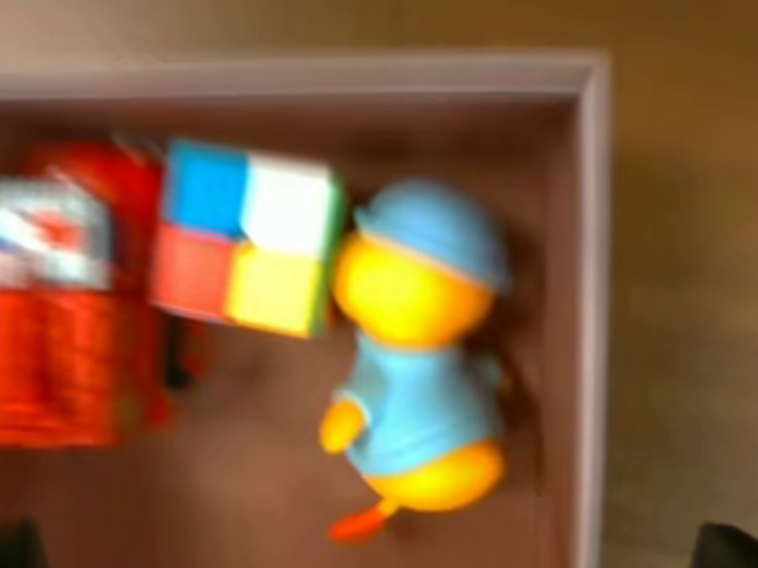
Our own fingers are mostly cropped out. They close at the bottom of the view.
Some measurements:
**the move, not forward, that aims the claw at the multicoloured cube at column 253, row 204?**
left by 3.8 centimeters; up by 0.1 centimeters

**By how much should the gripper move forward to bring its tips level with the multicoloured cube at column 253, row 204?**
14.5 centimeters

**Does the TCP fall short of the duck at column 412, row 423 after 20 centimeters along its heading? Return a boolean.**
false

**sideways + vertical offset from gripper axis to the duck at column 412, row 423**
right by 1.1 centimeters; down by 6.2 centimeters

